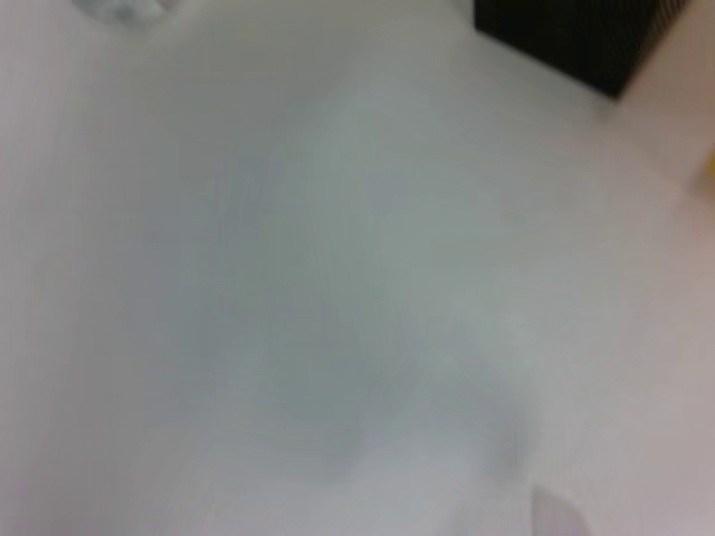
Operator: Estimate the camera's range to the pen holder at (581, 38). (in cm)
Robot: ~26.3 cm.
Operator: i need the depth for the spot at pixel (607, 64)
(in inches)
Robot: ~10.6 in.
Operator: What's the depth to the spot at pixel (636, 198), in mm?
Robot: ~274 mm.
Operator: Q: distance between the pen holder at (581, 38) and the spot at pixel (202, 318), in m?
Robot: ~0.191 m.
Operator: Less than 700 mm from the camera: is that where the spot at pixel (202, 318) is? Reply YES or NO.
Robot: YES.
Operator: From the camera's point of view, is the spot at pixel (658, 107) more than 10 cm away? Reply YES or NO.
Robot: YES.
